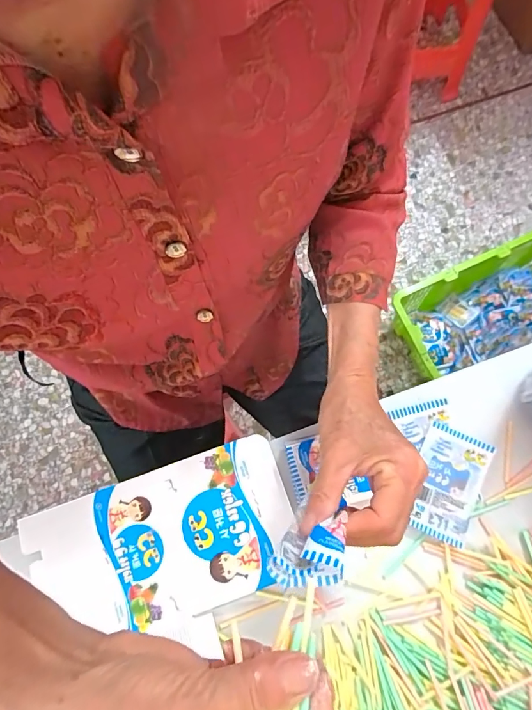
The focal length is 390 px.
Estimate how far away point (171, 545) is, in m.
0.38
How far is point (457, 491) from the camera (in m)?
0.39
